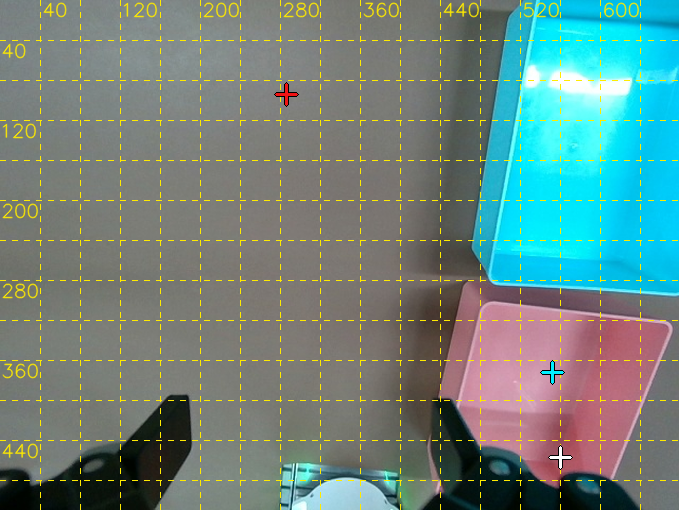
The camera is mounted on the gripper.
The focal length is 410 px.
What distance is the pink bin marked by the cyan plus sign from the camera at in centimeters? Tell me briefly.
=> Maybe 59.9 cm.
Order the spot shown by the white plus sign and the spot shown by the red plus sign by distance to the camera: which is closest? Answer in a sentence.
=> The spot shown by the red plus sign is closer to the camera.
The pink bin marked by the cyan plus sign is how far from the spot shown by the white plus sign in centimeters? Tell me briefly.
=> Somewhere around 14.8 cm.
